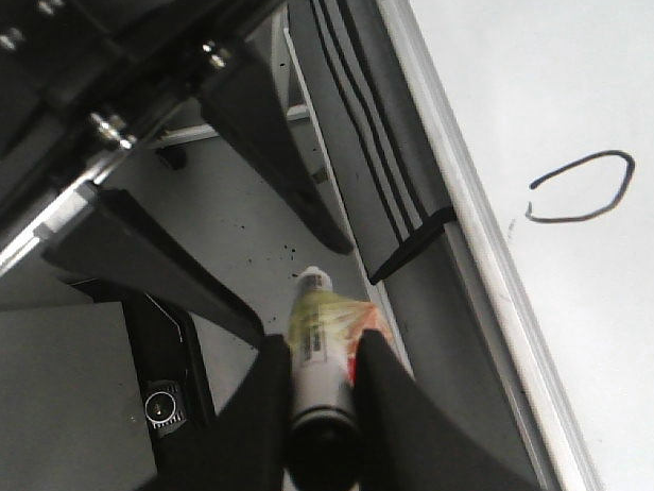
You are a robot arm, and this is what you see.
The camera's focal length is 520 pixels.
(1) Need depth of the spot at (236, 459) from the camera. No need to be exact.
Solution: ~70 mm
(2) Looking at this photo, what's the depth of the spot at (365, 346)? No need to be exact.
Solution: ~104 mm
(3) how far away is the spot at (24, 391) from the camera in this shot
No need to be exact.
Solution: ~614 mm
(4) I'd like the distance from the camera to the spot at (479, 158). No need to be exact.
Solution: ~289 mm
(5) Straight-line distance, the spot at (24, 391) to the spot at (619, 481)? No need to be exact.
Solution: ~612 mm
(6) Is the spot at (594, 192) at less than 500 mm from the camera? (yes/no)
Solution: Yes
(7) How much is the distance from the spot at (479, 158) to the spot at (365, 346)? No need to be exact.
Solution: ~212 mm
